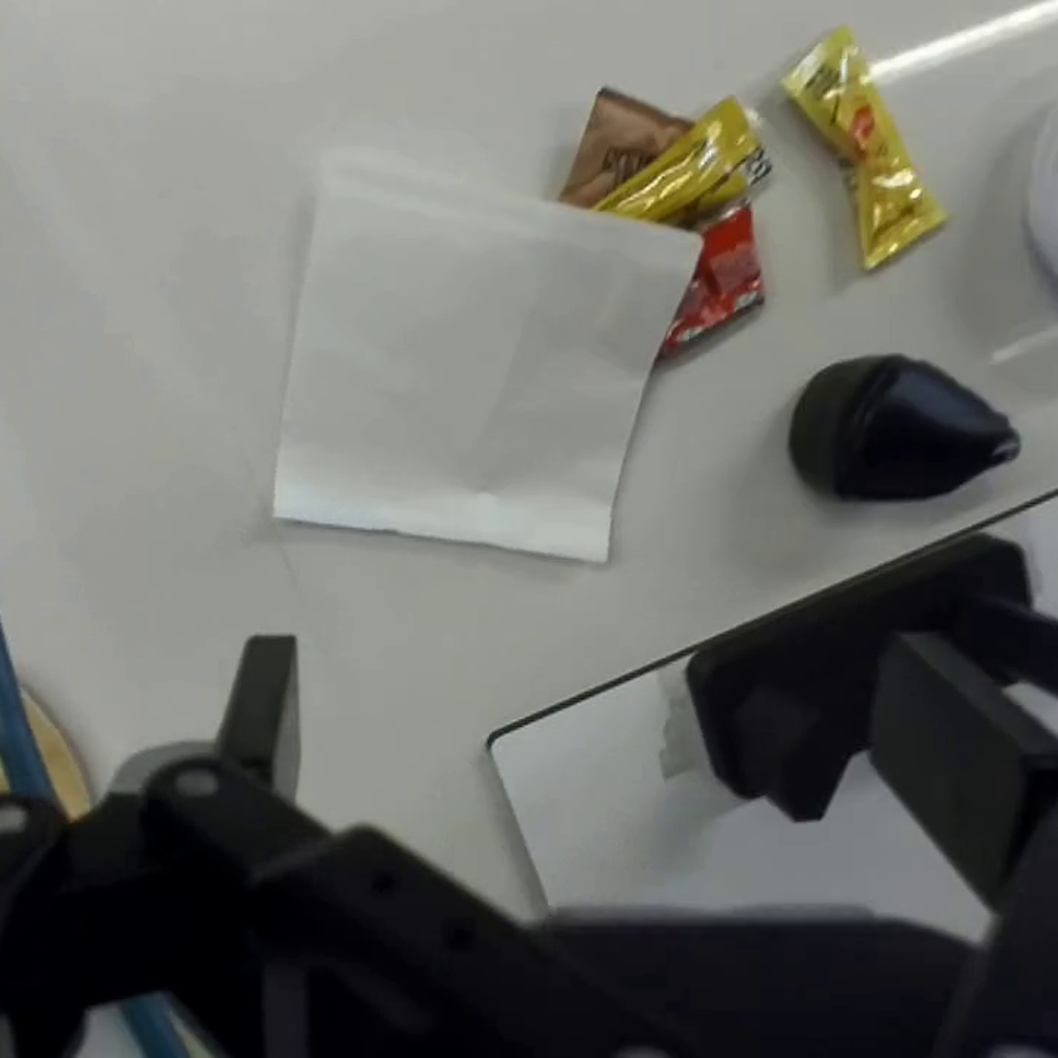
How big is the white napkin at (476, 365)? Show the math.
Real span ≈ 12.0 cm
Opposite edges: (296, 332), (641, 397)
Apparent span = √((641 - 296)² + (397 - 332)²) = 351 px
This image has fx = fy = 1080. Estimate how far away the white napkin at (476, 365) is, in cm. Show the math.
Depth = focal length · real span / apparent span = 1080 · 12.0 / 351 = 36.9 cm
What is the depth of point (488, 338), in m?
0.35
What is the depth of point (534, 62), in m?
0.35
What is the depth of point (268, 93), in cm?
33.4
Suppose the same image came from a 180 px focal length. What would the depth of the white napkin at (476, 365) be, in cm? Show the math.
Depth = focal length · real span / apparent span = 180 · 12.0 / 351 = 6.2 cm
